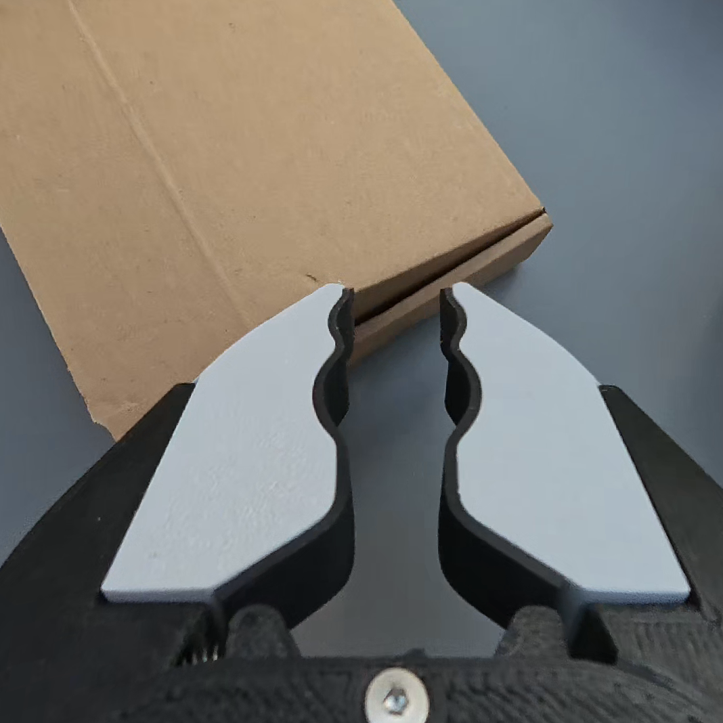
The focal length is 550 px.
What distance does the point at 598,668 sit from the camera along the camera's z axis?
0.05m

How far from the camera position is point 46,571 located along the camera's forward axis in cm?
7.0

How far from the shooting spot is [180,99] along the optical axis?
16.1 centimetres

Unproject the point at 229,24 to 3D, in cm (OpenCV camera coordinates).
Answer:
(-4.2, -11.1, 17.2)

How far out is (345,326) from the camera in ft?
0.40

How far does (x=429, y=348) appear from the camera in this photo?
0.694 ft

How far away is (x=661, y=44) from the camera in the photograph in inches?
8.79

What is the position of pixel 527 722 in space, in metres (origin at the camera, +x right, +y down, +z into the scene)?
(0.015, 0.032, 0.050)

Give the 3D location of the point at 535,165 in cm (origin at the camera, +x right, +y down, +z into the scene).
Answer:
(7.4, -8.4, 21.9)

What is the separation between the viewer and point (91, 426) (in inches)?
8.55

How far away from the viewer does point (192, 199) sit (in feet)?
0.51

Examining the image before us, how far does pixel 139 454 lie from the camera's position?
8.4cm
